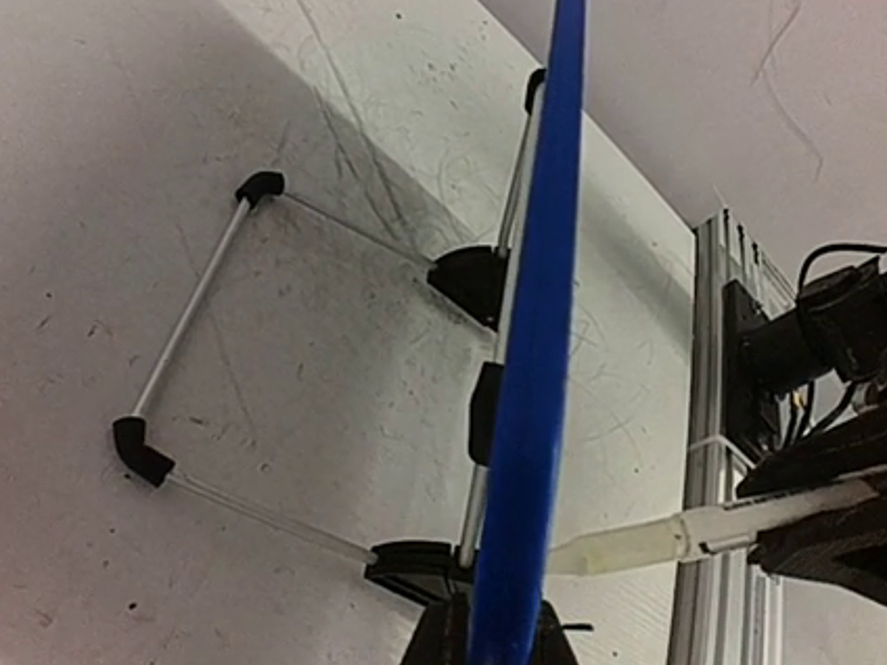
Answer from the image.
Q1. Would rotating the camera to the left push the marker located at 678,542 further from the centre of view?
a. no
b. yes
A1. b.

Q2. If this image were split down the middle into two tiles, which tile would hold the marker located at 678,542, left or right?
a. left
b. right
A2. b.

